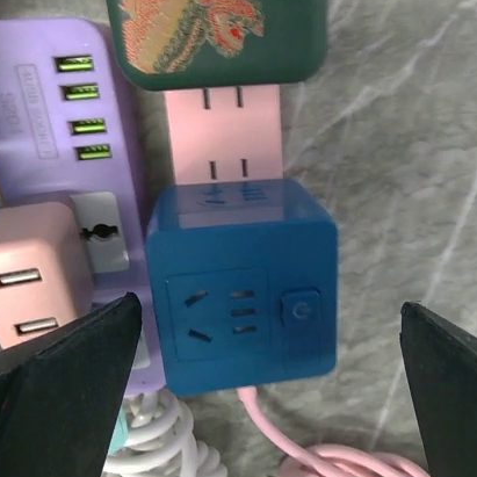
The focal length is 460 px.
| gap fingertips the blue cube plug @ (240,288) | 1.4 centimetres |
| sideways offset of the pink adapter @ (28,276) from fingertips | left: 7.2 centimetres |
| measured fingertip distance to the pink power strip @ (226,137) | 7.5 centimetres |
| gap fingertips the purple USB strip @ (40,102) | 11.0 centimetres |
| the pink adapter @ (28,276) z distance from camera | 13.6 centimetres |
| fingertip plane to the dark green cube plug @ (214,27) | 3.6 centimetres |
